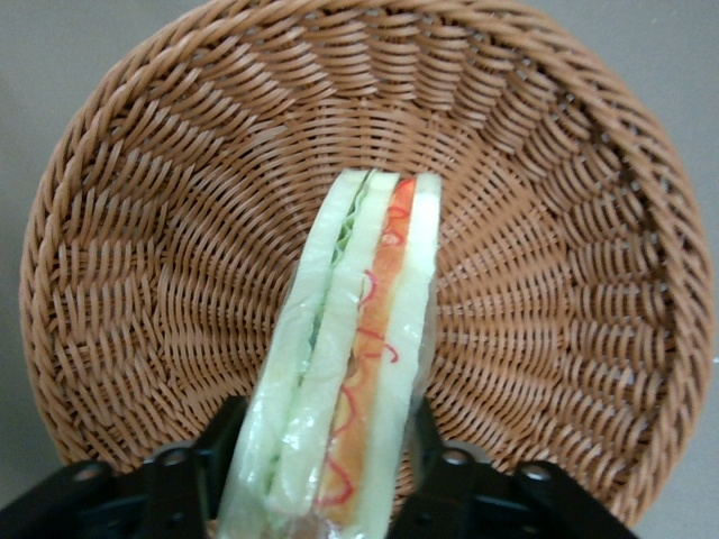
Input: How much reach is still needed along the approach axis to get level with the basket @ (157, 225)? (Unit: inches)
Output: 2.9 in
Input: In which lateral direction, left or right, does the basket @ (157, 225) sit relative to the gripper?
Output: Left
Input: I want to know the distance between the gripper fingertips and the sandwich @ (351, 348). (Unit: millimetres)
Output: 34 mm
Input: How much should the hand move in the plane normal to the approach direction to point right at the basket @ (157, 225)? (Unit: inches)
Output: Left 3.7 in and up 2.6 in
